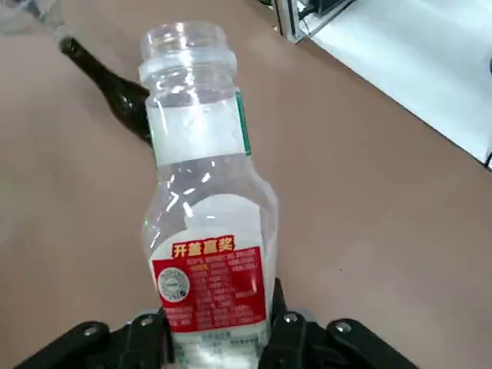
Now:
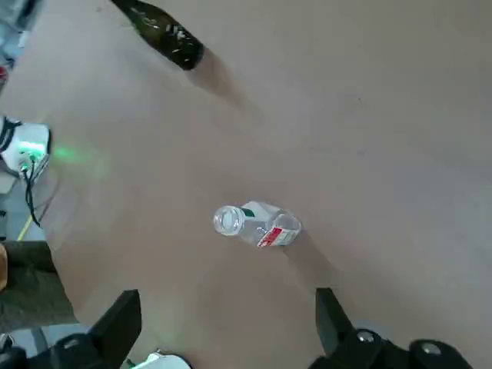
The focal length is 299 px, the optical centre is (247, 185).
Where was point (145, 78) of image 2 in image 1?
[101, 136]
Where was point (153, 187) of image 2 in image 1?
[80, 279]
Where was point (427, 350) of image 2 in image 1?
on the gripper
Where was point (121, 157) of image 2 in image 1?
[45, 222]
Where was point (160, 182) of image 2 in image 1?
[91, 277]
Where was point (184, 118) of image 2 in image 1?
[139, 207]
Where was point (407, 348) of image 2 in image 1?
on the gripper
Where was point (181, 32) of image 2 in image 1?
hidden
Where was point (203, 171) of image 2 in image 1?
[150, 284]
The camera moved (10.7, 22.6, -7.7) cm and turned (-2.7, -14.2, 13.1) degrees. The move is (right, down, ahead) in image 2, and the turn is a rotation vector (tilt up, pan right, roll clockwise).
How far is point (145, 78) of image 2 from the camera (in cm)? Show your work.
In image 1: (101, 136)
Lens distortion: small
Corrected for the turn = (101, 136) rotated by (2.7, 14.2, -13.1) degrees = (175, 150)
Shift in y = 150 - 78 = 72 px
Pixels from centre = 150 - 185 = -35 px
Depth = (focal length * move down - pixels from centre * move ahead) / shift = (299 * 22.6 - (-35) * (-7.7)) / 72 = (6757.4 - 269.5) / 72 = 6487.9 / 72 = 90.1 cm
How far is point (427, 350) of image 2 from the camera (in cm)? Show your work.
In image 1: it moves with the camera, so can't triangulate
Depth ≈ 8.8 cm
